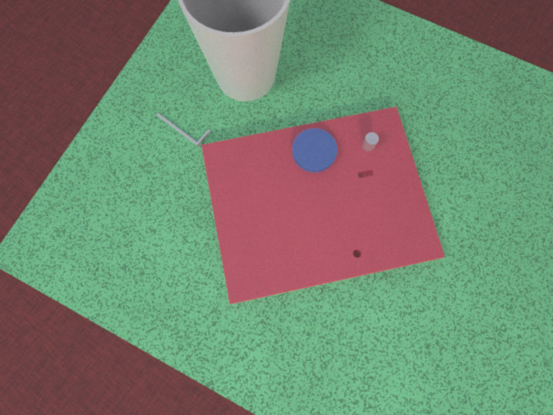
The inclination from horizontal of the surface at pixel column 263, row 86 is 83°.
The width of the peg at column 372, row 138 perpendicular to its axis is 1.2 centimetres.
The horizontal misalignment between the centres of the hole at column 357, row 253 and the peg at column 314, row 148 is 10.2 centimetres.
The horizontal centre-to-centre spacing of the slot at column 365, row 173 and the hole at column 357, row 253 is 7.5 centimetres.
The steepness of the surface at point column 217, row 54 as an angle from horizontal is 83°.
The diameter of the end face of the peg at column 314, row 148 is 4.1 centimetres.
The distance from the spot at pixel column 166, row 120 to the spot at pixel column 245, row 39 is 13.4 centimetres.
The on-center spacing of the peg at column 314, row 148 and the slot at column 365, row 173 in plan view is 5.2 centimetres.
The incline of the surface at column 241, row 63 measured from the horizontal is 83°.
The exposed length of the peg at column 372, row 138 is 1.5 centimetres.
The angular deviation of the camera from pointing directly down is 15°.
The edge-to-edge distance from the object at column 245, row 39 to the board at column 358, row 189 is 3.9 centimetres.
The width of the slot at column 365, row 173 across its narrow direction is 0.6 centimetres.
